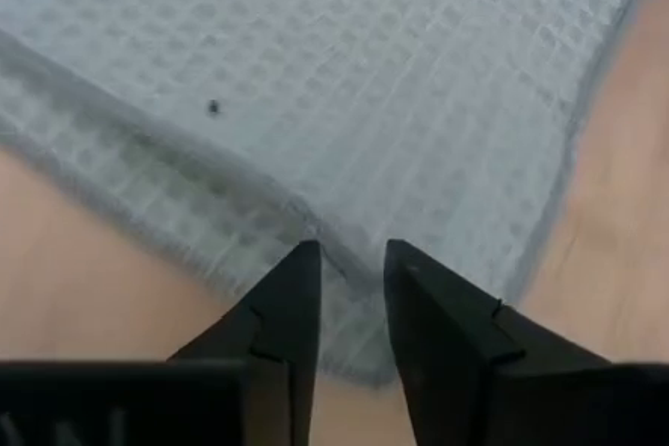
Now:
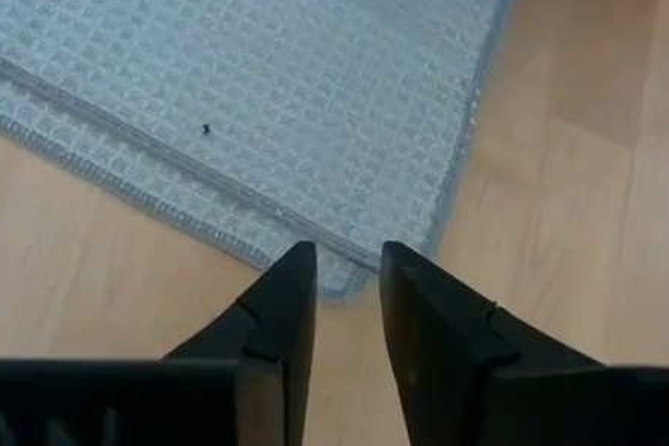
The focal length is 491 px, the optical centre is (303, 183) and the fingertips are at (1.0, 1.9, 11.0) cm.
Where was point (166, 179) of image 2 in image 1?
[149, 185]
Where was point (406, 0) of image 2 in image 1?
out of view
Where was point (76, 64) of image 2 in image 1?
[45, 10]
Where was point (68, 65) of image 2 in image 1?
[34, 10]
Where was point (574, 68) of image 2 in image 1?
out of view
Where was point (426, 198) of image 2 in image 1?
[508, 250]
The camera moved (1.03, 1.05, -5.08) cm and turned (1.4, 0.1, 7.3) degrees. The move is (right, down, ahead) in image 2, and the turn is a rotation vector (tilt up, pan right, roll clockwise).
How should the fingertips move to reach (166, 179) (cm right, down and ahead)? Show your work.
Same point in image 1: (149, 185)
Lens distortion: small
Without the rotation = (149, 185) rotated by (-1.4, -0.1, -7.3) degrees = (150, 217)
Disparity in y = 217 − 179 = 38 px
Pixels from centre = 217 − 183 = 34 px
Depth = (focal length × move down − pixels from centre × move ahead) ÷ disparity = (491 × 1.05 − 34 × (-5.08)) ÷ 38 = (515.55 − (-172.72)) ÷ 38 = 688.27 ÷ 38 = 18.1 cm
Right of the camera = (x − centre x) × depth ÷ focal length = (166 − 303) × 18.1 ÷ 491 = -5.1 cm
Down from the camera = (y − centre y) × depth ÷ focal length = (179 − 183) × 18.1 ÷ 491 = -0.1 cm
Offset = (right, down, depth) − fingertips = (-5.1, -0.1, 18.1) − (1.0, 1.9, 11.0) = (-6.1, -2.0, 7.1) cm
If I closed now, would that point be between the fingertips? no
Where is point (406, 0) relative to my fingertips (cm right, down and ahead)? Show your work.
Same point in image 1: out of view, so can't triangulate
Depth ≈ 21.7 cm
Right of the camera = (x − centre x) × depth ÷ focal length = (406 − 303) × 21.7 ÷ 491 = 4.6 cm
Down from the camera = (y − centre y) × depth ÷ focal length = (0 − 183) × 21.7 ÷ 491 = -8.1 cm
Offset = (right, down, depth) − fingertips = (4.6, -8.1, 21.7) − (1.0, 1.9, 11.0) = (3.6, -10.0, 10.7) cm
If I closed now, would that point be between the fingertips? no
